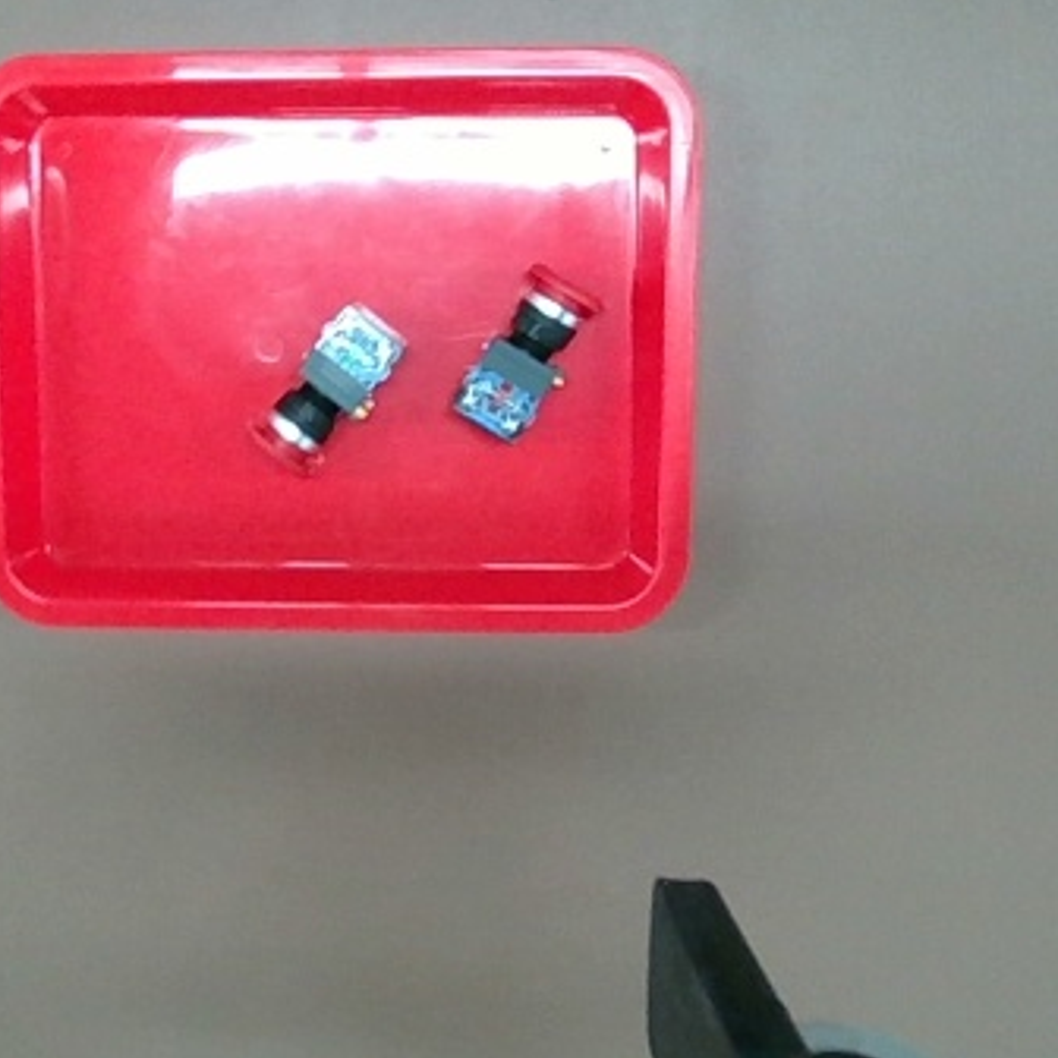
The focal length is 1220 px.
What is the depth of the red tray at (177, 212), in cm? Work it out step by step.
Physical size ≈ 26.1 cm
Opposite edges: (330, 55), (330, 628)
Size in the image = 628 - 55 = 573 px
Distance = focal length * physical size / size in the image = 1220 * 26.1 / 573 = 55.6 cm
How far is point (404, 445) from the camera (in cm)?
58.9
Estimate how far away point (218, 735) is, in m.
0.612
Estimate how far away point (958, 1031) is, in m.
0.612
